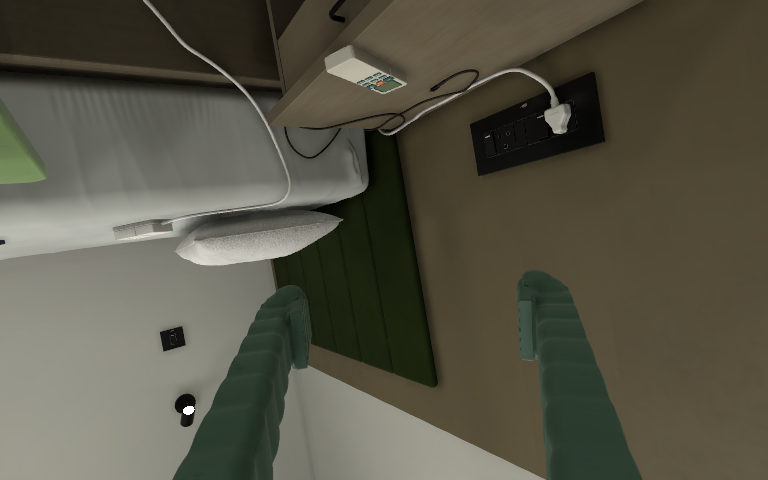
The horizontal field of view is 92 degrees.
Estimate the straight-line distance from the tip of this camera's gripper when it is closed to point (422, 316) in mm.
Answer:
780

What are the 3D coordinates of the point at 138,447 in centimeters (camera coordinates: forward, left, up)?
(157.2, 104.1, -88.0)

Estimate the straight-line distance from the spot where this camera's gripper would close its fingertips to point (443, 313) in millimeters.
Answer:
749

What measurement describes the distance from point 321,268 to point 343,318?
0.707 ft

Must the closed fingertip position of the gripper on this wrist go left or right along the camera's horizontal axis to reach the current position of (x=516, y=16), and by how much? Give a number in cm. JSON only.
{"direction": "right", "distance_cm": 16.4}

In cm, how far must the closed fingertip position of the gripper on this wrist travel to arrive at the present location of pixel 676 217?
50.7

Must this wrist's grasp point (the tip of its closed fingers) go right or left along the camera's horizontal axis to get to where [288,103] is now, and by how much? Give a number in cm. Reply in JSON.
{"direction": "left", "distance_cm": 19.3}

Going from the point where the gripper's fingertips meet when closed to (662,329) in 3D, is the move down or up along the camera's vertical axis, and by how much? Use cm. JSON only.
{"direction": "down", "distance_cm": 9.3}

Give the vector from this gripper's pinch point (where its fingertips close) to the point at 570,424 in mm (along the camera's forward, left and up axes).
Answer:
(-135, -31, -3)

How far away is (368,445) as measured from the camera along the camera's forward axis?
1458 millimetres

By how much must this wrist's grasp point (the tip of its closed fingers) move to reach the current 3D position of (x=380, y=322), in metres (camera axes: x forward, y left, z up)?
(0.913, 0.027, -0.211)

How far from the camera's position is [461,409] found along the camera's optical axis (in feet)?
3.126

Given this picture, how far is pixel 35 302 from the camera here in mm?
1421

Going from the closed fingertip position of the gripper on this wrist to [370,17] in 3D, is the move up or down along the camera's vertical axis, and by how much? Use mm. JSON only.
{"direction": "up", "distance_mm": 319}

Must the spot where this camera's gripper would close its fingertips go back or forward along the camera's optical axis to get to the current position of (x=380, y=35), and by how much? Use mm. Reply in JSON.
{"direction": "forward", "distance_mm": 263}

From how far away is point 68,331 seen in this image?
4.825 feet

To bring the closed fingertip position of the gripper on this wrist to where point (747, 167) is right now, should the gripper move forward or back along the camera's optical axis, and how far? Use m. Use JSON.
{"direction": "forward", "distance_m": 0.235}

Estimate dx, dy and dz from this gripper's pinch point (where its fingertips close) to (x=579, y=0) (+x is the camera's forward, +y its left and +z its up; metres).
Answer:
(0.261, -0.242, 0.360)

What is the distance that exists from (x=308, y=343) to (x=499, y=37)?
542 millimetres

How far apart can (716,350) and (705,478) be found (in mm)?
203
